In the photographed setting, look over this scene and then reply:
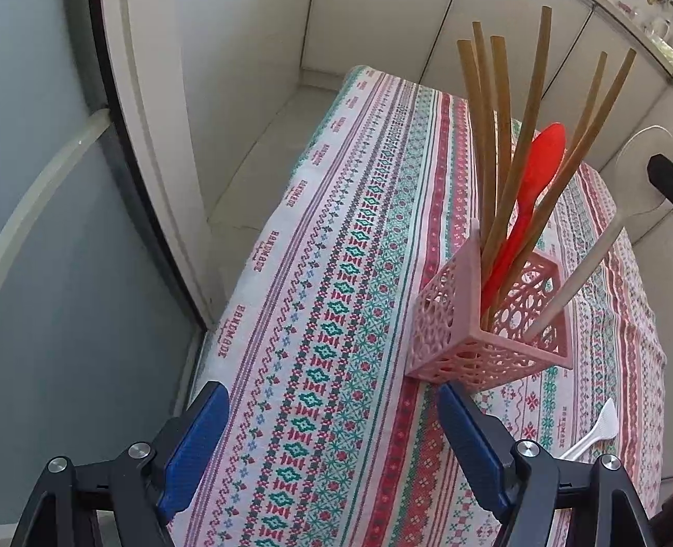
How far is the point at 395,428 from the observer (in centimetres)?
20.5

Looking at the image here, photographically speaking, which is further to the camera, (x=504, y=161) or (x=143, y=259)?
(x=143, y=259)

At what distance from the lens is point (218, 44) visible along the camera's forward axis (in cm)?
41.8

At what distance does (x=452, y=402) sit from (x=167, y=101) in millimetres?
263

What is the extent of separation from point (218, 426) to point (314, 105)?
3.484 feet

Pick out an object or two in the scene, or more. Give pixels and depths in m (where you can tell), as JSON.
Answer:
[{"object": "small white plastic utensil", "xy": [597, 431]}, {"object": "patterned tablecloth", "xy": [333, 298], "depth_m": 0.246}, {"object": "pink lattice utensil basket", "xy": [457, 345], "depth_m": 0.155}, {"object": "red spoon", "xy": [540, 179], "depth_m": 0.127}]

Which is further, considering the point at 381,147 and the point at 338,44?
the point at 338,44

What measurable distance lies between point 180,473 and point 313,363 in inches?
6.20

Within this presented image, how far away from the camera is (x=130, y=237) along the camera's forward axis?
235mm

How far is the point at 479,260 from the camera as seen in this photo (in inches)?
6.34

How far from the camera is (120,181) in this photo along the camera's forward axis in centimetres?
19.4

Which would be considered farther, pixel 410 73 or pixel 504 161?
pixel 410 73

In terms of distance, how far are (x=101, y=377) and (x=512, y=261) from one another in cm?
33.0

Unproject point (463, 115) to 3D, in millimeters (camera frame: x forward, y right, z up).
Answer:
(472, 217, 276)

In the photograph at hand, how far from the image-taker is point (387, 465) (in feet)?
0.625

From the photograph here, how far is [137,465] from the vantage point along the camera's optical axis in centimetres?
5.7

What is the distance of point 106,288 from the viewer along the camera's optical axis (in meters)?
0.214

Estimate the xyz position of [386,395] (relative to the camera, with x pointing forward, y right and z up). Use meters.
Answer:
(0.217, 0.036, -0.087)
